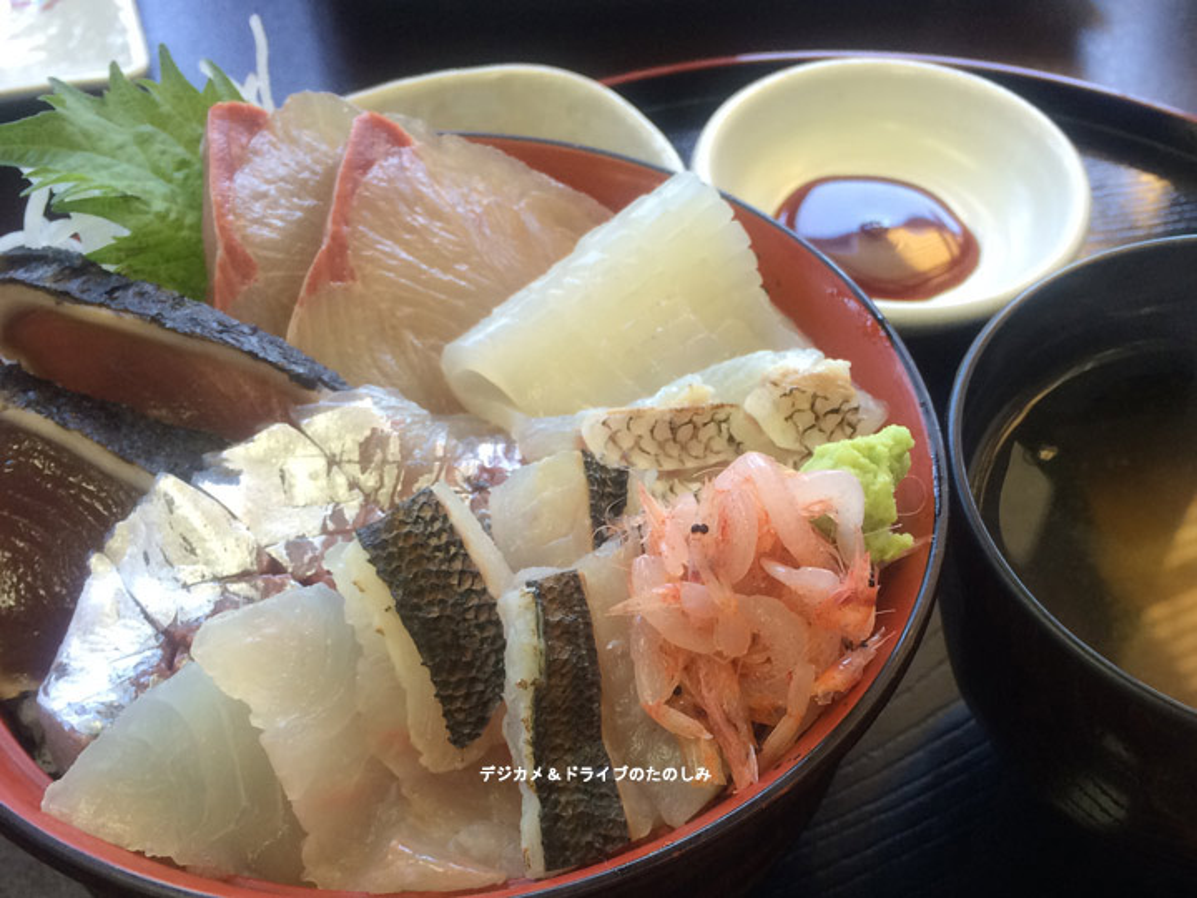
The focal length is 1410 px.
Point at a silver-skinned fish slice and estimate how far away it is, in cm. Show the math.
Position in the image: (559, 727)
Edges: (542, 577), (576, 863)
Apparent size = √((576 − 542)² + (863 − 577)²) = 288 px
True size ≈ 3.9 cm
Depth = focal length × true size / apparent size = 1410 × 3.9 / 288 = 19.1 cm
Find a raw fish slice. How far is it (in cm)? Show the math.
Position in the image: (622, 311)
Edges: (456, 391), (752, 255)
Apparent size = √((752 − 456)² + (391 − 255)²) = 326 px
True size ≈ 5.9 cm
Depth = focal length × true size / apparent size = 1410 × 5.9 / 326 = 25.5 cm
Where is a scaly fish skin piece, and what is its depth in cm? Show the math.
Position in the image: (667, 436)
Edges: (582, 438), (750, 433)
Apparent size = √((750 − 582)² + (438 − 433)²) = 168 px
True size ≈ 2.7 cm
Depth = focal length × true size / apparent size = 1410 × 2.7 / 168 = 22.7 cm
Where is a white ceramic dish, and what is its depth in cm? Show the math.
Position in the image: (918, 152)
Edges: (725, 102), (1088, 222)
Apparent size = √((1088 − 725)² + (222 − 102)²) = 382 px
True size ≈ 9.8 cm
Depth = focal length × true size / apparent size = 1410 × 9.8 / 382 = 36.2 cm
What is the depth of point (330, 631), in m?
0.198
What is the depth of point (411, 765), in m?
0.201
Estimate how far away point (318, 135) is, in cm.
27.7
